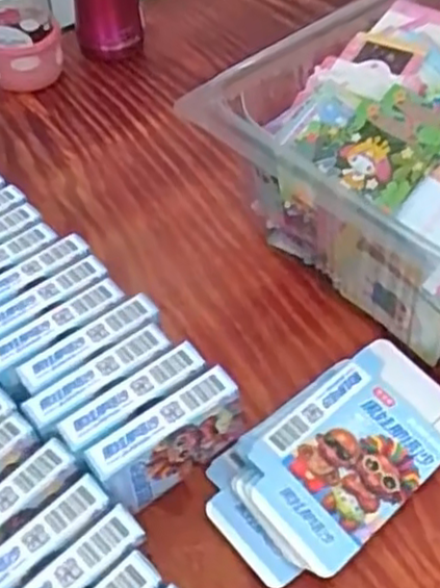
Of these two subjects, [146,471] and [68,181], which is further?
[68,181]

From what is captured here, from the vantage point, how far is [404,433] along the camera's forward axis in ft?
1.494

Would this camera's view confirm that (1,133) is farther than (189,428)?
Yes

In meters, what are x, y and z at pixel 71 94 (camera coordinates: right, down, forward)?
(-0.152, -0.204, 0.738)

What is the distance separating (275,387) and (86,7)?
55.3 cm

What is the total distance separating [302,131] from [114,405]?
0.244 m

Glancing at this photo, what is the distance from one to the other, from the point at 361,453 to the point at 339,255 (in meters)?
0.137

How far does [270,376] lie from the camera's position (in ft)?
1.663

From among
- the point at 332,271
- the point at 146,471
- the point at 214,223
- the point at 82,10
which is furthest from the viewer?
the point at 82,10

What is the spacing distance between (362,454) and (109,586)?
173 mm

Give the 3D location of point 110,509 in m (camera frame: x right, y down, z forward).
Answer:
(-0.055, 0.109, 0.373)

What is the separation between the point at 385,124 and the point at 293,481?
0.244 m

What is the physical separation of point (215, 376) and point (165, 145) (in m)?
0.326

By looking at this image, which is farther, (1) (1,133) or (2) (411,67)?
(1) (1,133)

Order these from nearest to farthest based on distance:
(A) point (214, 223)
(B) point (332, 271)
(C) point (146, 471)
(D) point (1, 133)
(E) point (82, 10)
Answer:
(C) point (146, 471)
(B) point (332, 271)
(A) point (214, 223)
(D) point (1, 133)
(E) point (82, 10)

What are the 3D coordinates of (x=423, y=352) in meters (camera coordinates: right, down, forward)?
(0.139, 0.040, 0.493)

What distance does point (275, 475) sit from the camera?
1.411ft

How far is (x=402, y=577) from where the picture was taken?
1.353ft

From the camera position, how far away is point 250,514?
43.3 cm

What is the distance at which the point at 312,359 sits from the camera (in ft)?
1.677

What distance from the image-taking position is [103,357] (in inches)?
17.13

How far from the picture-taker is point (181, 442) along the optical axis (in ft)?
1.359

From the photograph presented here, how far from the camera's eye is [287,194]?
0.512 metres
